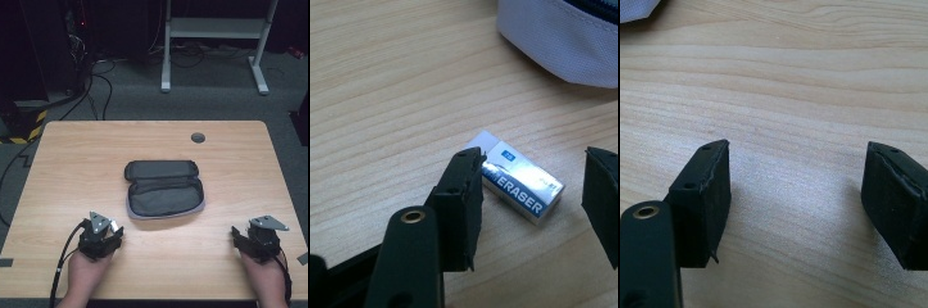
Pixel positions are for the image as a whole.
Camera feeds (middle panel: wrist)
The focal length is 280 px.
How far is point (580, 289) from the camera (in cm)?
10.0
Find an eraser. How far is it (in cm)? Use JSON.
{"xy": [517, 185], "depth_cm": 10.7}
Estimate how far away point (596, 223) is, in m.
0.087
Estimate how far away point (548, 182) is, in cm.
10.7
